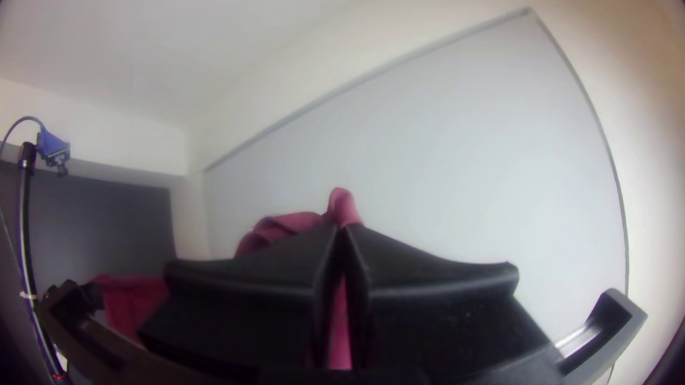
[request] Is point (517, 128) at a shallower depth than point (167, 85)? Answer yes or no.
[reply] yes
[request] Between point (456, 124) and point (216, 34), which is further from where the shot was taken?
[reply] point (216, 34)
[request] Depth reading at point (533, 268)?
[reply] about 56.5 cm
